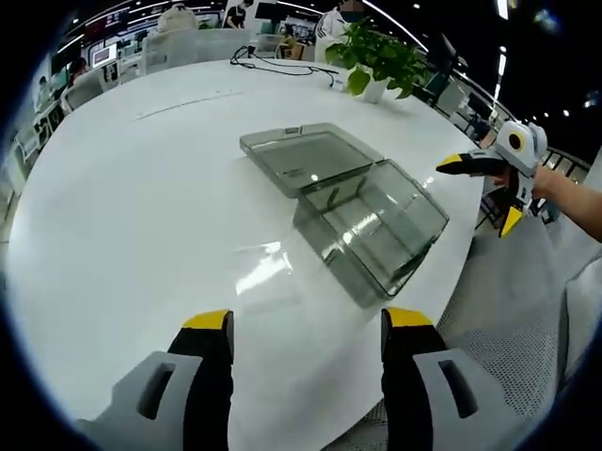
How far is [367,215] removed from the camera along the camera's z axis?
230 millimetres

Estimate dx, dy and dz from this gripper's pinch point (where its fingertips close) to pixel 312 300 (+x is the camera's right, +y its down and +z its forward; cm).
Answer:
(0.3, 0.5, 4.2)

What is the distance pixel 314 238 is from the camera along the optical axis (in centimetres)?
17.5

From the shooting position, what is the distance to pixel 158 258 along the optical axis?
0.141 m

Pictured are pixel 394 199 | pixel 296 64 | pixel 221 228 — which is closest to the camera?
pixel 221 228

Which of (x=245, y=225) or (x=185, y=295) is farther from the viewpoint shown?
(x=245, y=225)

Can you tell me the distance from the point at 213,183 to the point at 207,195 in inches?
0.74

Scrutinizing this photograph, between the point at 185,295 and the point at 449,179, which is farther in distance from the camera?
the point at 449,179

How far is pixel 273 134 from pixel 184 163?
122mm

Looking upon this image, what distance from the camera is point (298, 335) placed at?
13.8 centimetres

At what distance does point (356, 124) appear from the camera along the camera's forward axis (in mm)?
395

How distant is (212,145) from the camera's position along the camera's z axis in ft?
0.801

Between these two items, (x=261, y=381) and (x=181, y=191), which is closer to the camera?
(x=261, y=381)

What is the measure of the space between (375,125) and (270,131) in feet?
1.051

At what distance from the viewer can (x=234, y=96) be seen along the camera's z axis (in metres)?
0.365

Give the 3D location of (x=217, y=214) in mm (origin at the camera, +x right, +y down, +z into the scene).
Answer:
(-87, -9, 184)

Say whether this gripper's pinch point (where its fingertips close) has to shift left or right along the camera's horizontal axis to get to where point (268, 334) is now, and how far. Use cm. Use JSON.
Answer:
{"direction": "left", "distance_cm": 3.2}

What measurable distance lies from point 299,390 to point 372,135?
44.5cm

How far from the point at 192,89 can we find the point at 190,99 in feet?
0.282

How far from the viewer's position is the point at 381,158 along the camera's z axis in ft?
0.826

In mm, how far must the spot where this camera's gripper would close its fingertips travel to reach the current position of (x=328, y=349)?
49

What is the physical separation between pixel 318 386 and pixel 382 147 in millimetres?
402

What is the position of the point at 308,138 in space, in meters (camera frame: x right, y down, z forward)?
(0.004, -0.121, 0.261)

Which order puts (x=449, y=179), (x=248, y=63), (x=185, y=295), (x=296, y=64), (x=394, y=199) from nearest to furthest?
(x=185, y=295) → (x=394, y=199) → (x=449, y=179) → (x=248, y=63) → (x=296, y=64)

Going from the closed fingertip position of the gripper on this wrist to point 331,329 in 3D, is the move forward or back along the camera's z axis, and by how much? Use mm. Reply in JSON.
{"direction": "forward", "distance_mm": 31}

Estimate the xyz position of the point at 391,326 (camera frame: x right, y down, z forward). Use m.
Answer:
(0.044, 0.053, 0.085)

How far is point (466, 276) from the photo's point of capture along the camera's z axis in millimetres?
224
